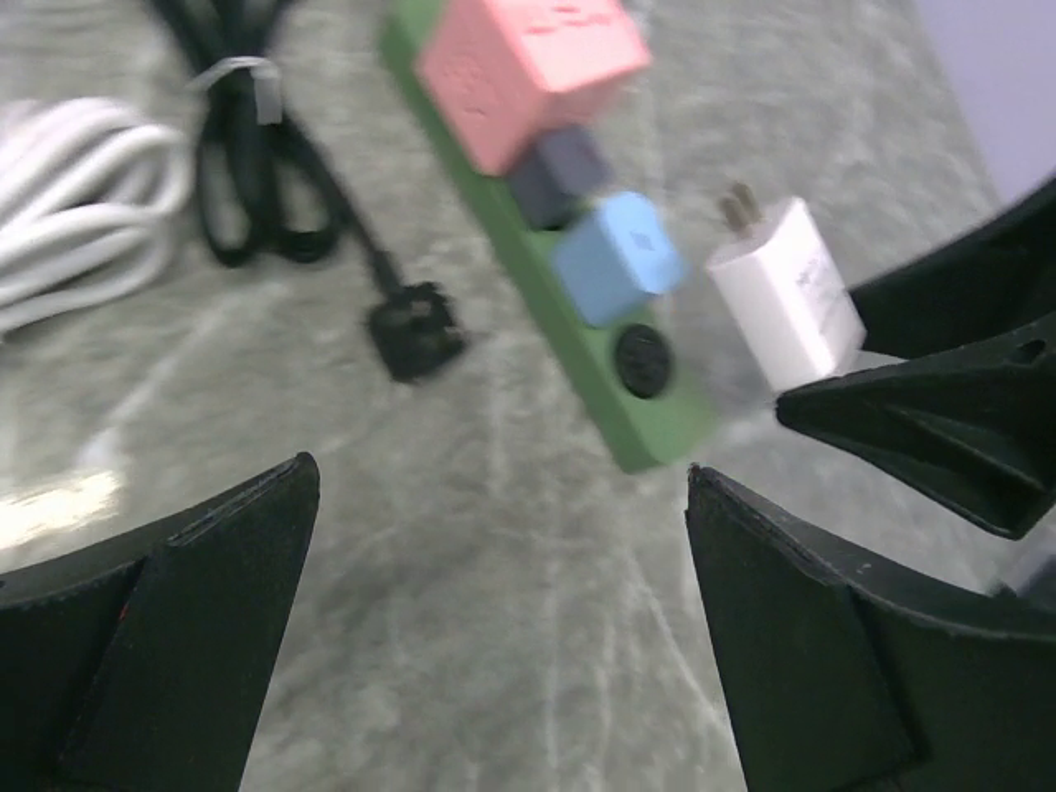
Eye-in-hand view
Is the white charger less or more of a hazard to an arm working on the left side of the view than to one on the right?
=> Less.
Suppose a sound pulse were emitted from the camera. Which would it hit sooner, the white charger or the power strip?
=> The white charger.
Pulled directly away from the camera, would the power strip lead the way ahead of the white charger?
=> Yes.
If someone blew on the white charger from the side facing the middle of the photo, which way would it drift in the image, right or left?
=> Right.
The power strip is not as close as the plug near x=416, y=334 to which side edge of the photo, right or left?
=> Left.
Copying the photo's arrangement of the plug and the power strip onto a shelf, which side would the plug occupy, left or right?
=> Left.
